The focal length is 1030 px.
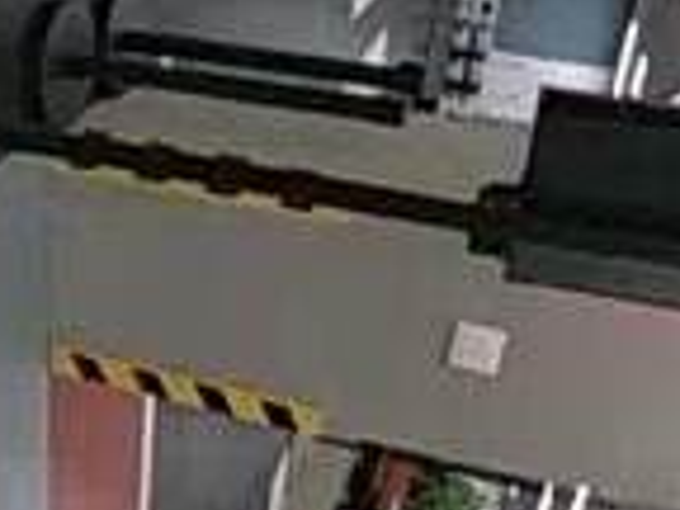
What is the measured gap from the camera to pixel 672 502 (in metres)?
2.641

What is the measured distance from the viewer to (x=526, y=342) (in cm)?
256.1

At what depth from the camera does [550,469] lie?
2.681 metres

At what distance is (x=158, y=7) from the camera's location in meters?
3.243

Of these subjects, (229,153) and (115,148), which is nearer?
(115,148)

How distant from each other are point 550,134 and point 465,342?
987 millimetres

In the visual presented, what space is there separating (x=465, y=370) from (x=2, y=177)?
4.079ft

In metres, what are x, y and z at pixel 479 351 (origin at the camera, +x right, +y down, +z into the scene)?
(0.343, 0.247, 2.597)

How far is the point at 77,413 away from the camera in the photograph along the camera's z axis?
321.6 cm

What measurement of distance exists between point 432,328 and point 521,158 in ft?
1.920

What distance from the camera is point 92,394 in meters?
3.317

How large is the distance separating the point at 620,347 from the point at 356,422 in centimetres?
70.9

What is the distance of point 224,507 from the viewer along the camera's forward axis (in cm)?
568.0

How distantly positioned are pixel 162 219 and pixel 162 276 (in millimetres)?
159

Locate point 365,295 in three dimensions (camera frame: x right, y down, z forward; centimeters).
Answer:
(5.9, 10.5, 260.3)

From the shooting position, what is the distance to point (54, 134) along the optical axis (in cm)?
176.8

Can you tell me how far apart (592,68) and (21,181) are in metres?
10.235

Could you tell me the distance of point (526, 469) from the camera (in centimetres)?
269.5

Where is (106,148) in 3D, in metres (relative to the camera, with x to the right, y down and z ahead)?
(-0.407, -0.183, 1.755)
